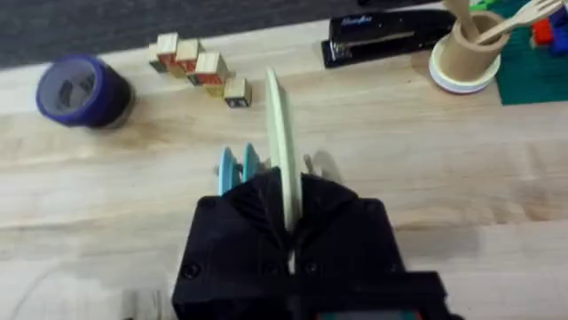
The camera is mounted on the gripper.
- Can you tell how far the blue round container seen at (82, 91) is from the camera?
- Around 0.506 m.
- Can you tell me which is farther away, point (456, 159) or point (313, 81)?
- Point (313, 81).
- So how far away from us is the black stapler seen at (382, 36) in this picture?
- Around 0.420 m.
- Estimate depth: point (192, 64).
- Around 0.439 m.
